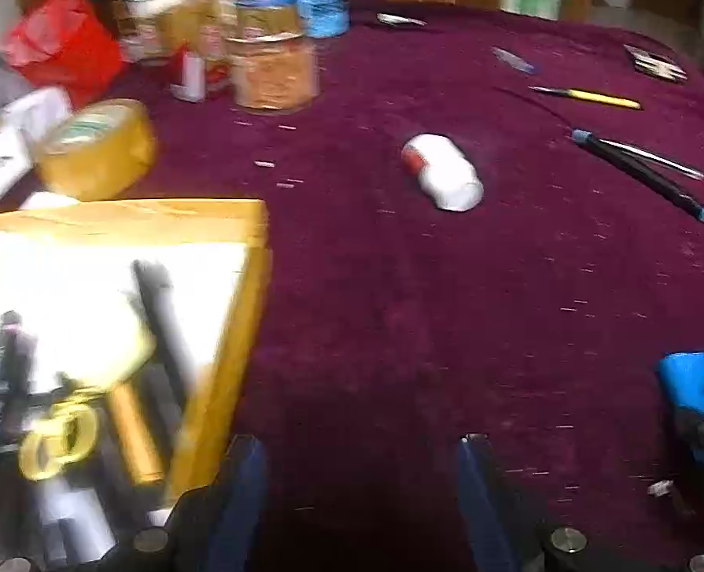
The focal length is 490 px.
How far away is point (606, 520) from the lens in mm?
186

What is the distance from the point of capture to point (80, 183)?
1.181 ft

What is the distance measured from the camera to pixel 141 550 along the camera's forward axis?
2.72 inches

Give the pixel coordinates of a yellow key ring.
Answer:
(57, 439)

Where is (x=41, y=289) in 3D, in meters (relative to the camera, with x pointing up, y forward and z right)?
(0.002, 0.284, -0.213)

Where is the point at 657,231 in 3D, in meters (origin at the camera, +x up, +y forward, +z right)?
(0.047, 0.325, 0.239)

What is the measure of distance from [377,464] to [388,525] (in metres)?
0.031

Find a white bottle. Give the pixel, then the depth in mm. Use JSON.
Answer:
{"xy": [442, 171], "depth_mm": 329}

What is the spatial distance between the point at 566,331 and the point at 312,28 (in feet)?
1.536

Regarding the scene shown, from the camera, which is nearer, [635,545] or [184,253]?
[635,545]

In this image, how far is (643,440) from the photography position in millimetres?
212

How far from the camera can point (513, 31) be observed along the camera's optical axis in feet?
2.091

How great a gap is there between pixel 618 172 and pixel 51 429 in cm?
45.7

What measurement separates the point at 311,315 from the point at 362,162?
0.161 metres

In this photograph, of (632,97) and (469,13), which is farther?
(469,13)

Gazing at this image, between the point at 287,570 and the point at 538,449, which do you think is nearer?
the point at 287,570

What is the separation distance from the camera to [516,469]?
20.9 cm

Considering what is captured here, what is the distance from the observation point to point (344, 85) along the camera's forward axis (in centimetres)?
48.9

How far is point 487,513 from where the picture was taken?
0.085 meters

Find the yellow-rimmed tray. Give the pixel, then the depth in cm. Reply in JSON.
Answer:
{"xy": [218, 356], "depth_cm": 20.7}
